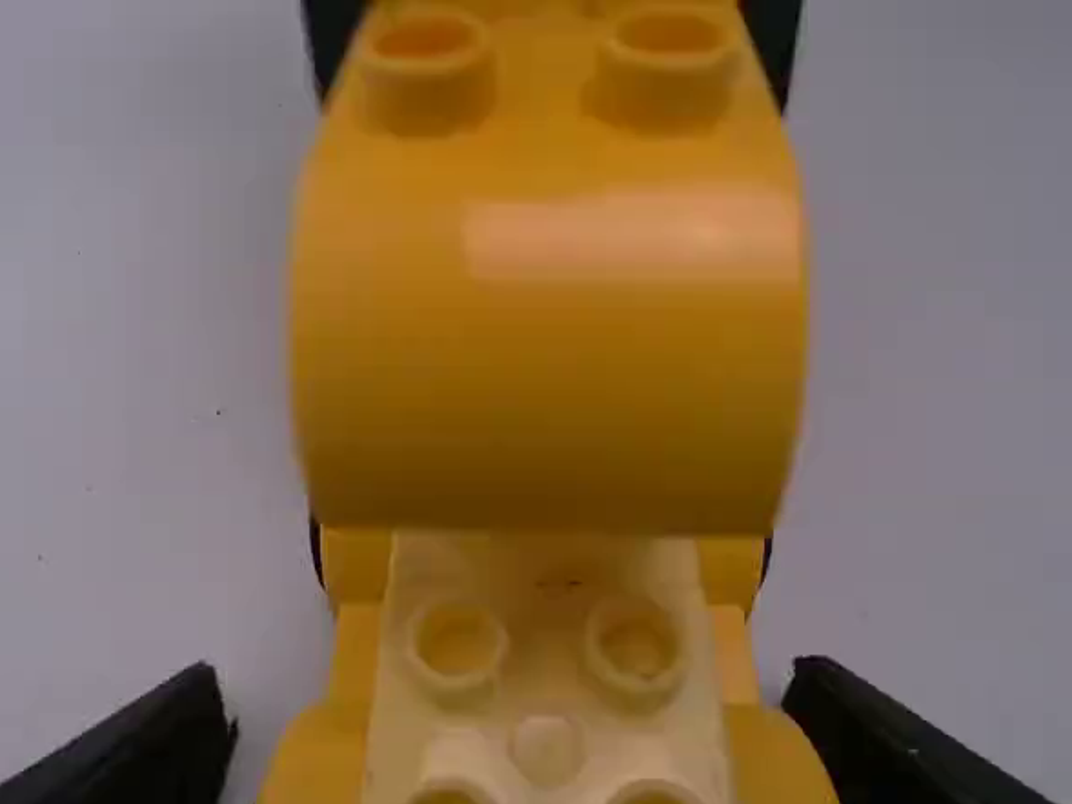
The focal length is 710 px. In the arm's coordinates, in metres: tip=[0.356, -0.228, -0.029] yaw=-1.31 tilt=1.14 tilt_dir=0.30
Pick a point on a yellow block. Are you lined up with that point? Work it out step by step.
Yellow block: at (546, 381)
Going straight down, the gripper lands at: (508, 701)
Error right in the picture ≈ 0.007 m
Error up in the picture ≈ 0.000 m
Picture right, in the arm's axes = (cos(yaw), sin(yaw)) = (cos(-1.31), sin(-1.31)) = (0.258, -0.966)
Picture up, in the arm's axes = (-sin(yaw), cos(yaw)) = (0.966, 0.258)
Move = error right * picture right + error up * picture up = 0.007 * (0.258, -0.966) + 0.000 * (0.966, 0.258) = (0.002, -0.007) m
New position = tip + move = (0.356, -0.228) + (0.002, -0.007) = (0.358, -0.235) m
Length of the move = sqrt(0.002^2 + (-0.007)^2) = 0.007 m
Lined up (within 0.02 m)? 0.007 < 0.02, so yes
